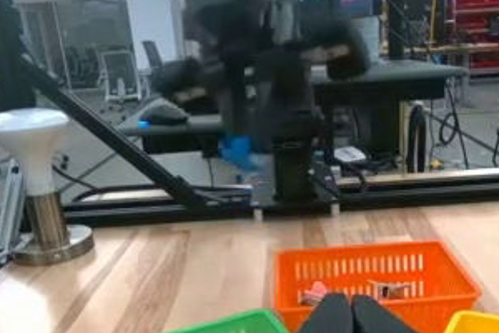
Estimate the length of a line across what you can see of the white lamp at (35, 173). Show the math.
True span ≈ 18.1 cm
Edges: (22, 110), (54, 261)
Span in pixels = √((54 − 22)² + (261 − 110)²) = 154 px
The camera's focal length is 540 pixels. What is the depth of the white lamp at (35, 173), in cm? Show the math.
Depth = focal length × true span / span in pixels = 540 × 18.1 / 154 = 63.5 cm
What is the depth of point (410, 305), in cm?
38.9
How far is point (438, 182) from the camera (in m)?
0.815
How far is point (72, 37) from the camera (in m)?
3.926
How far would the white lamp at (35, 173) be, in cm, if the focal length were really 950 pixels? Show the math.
Depth = focal length × true span / span in pixels = 950 × 18.1 / 154 = 111.7 cm
